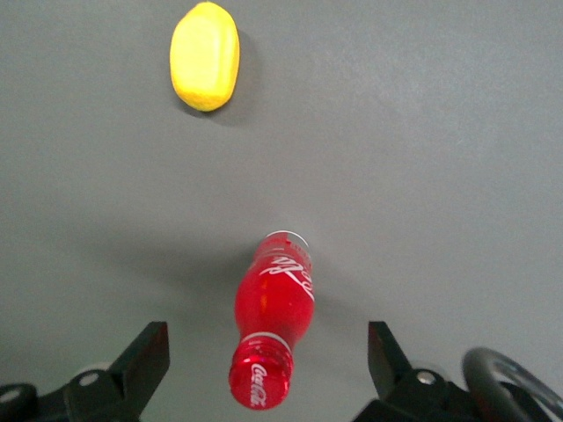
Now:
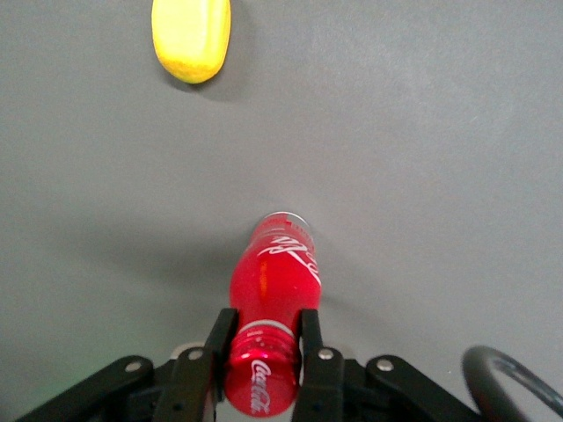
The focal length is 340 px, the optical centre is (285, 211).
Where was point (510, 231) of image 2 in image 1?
[495, 244]
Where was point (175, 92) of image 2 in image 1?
[188, 118]
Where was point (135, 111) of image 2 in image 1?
[152, 134]
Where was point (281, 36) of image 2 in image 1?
[285, 68]
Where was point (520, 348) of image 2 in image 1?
[505, 352]
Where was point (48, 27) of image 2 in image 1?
[76, 61]
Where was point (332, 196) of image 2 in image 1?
[330, 212]
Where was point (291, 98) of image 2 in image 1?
[294, 124]
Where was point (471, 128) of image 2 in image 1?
[458, 150]
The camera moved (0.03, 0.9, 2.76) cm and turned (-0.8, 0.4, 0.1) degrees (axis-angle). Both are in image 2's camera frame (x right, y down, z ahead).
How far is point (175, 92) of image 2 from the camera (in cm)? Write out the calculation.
Same point in image 1: (188, 118)
Lens distortion: small
Corrected for the turn = (188, 118) rotated by (0.8, -0.4, -0.1) degrees = (185, 113)
Parallax in y = 113 - 92 = 21 px
Pixels from centre = 113 - 211 = -98 px
Depth = (focal length × move down - pixels from centre × move ahead) / parallax = (340 × 0.9 - (-98) × 2.76) / 21 = (306 - (-270.48)) / 21 = 576.48 / 21 = 27.5 cm
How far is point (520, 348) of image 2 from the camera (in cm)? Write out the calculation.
Same point in image 1: (505, 352)
Lens distortion: small
Corrected for the turn = (505, 352) rotated by (0.8, -0.4, -0.1) degrees = (501, 345)
Parallax in x = 501 - 520 = -19 px
Pixels from centre = 501 - 285 = 216 px
Depth = (focal length × move right - pixels from centre × move ahead) / parallax = (340 × 0.03 - 216 × 2.76) / (-19) = (10.2 - 596.16) / (-19) = -585.96 / (-19) = 30.8 cm
